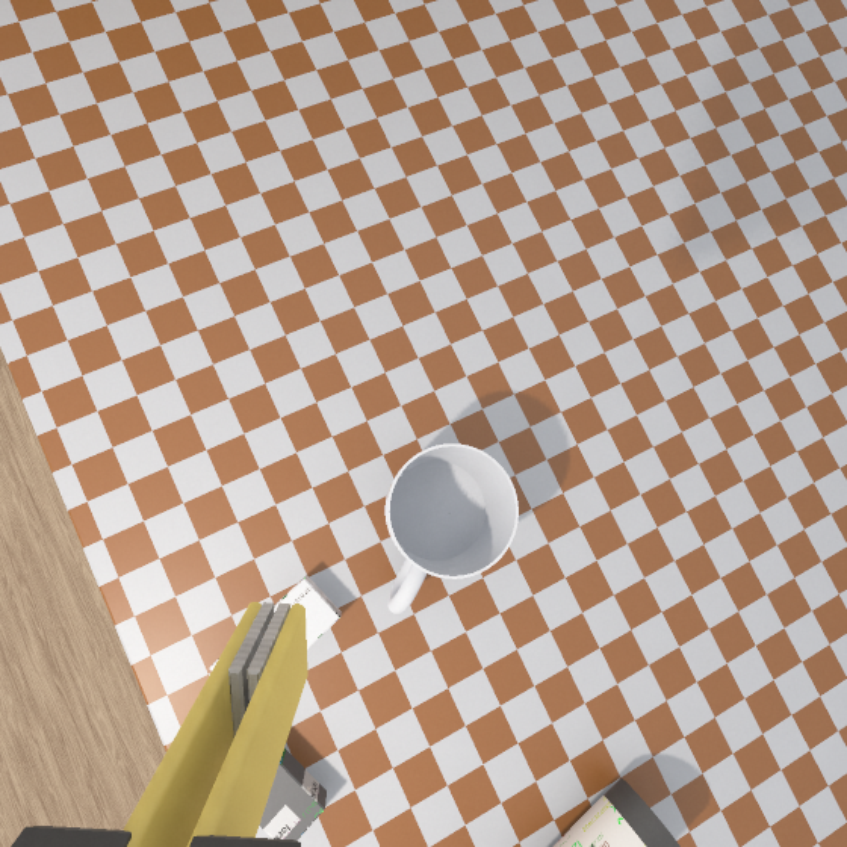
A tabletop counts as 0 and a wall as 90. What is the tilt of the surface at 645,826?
around 32°

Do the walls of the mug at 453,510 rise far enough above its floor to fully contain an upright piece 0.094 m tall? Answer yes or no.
no

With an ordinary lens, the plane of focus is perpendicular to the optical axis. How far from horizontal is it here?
around 12°

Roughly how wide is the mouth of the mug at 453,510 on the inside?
around 0.070 m

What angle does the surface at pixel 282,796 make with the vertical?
around 90°

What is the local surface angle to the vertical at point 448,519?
around 90°

